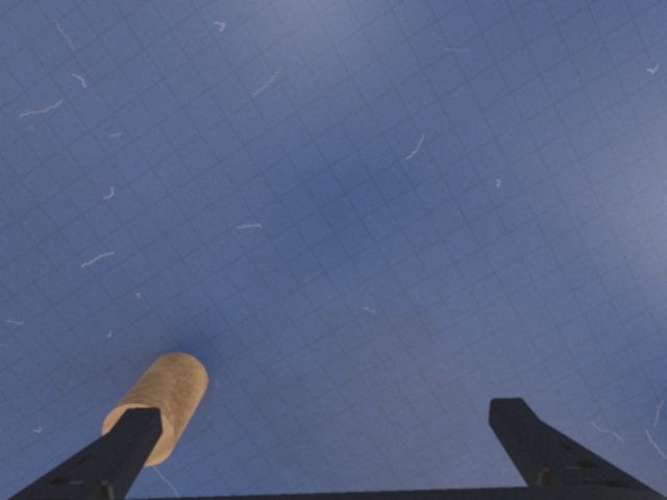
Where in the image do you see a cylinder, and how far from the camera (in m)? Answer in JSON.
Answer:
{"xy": [169, 393], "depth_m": 0.196}

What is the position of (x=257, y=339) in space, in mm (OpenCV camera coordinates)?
(-42, 50, 227)

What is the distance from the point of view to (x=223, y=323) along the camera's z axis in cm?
22.5

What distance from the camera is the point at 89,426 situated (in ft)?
0.794

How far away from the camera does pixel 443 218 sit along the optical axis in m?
0.210

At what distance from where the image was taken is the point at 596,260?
0.214 metres

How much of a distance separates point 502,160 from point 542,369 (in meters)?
0.120

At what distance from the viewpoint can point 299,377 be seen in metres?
0.233

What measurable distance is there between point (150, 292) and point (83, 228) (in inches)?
1.87

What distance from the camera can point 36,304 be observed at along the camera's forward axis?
0.224 meters

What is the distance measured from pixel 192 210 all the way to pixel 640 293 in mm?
243

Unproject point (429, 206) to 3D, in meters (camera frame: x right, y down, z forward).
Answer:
(0.050, -0.022, 0.209)

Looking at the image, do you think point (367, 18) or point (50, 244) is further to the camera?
point (50, 244)

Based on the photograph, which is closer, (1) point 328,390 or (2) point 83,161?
(2) point 83,161

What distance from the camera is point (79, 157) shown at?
0.205 metres

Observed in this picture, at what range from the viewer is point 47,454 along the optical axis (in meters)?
0.247

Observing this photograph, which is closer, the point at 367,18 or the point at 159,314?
the point at 367,18

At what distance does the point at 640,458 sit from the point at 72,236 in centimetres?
34.9
